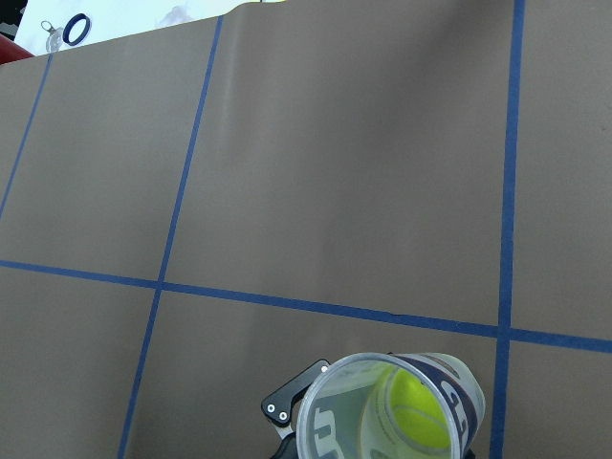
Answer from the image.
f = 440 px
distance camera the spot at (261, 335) 48.2 centimetres
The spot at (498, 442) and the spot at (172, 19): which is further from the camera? the spot at (172, 19)
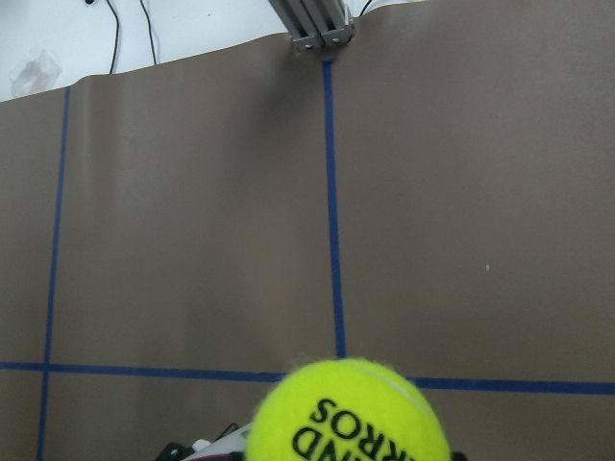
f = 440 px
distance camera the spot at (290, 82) 52.4 centimetres
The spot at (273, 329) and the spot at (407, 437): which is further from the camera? the spot at (273, 329)
